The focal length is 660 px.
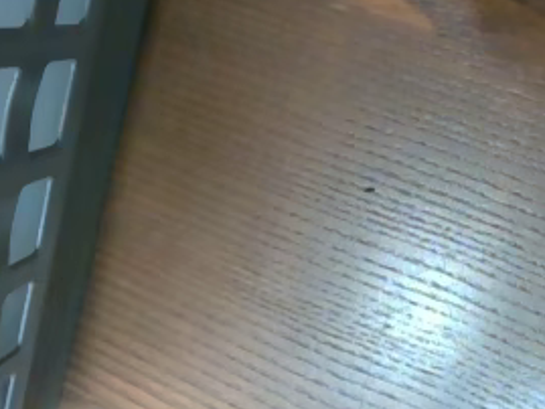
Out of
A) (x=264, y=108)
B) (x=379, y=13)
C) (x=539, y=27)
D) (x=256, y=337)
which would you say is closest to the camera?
(x=539, y=27)

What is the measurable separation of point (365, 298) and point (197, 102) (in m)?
0.09

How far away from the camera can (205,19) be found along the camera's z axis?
23.1 cm

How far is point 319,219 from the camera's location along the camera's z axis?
23.1 cm

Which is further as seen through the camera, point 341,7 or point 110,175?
point 110,175

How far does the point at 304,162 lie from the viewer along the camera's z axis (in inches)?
8.97

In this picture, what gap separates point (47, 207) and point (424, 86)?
0.395 ft

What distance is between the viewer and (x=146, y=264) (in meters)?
0.27

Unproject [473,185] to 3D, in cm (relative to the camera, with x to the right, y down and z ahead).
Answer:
(6.4, -0.6, 20.4)

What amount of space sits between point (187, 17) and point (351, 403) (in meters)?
0.15

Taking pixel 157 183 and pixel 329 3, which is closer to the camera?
pixel 329 3

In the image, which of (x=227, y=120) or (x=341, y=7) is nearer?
(x=341, y=7)

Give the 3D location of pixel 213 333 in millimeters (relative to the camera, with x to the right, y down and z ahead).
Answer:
(-21, 49, 262)

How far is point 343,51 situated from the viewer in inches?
8.37

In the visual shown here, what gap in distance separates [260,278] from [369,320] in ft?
0.14

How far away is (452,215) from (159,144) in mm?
109

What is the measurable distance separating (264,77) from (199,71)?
24 mm

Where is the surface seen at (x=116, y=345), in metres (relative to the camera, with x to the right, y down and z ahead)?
(-0.060, 0.057, 0.283)

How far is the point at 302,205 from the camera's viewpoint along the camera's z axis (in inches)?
9.14

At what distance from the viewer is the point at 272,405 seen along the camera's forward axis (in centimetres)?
25.9

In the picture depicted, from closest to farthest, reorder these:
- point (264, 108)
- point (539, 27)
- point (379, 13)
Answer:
point (539, 27) < point (379, 13) < point (264, 108)

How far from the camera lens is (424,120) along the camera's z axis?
0.21 metres

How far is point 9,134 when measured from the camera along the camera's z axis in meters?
0.18
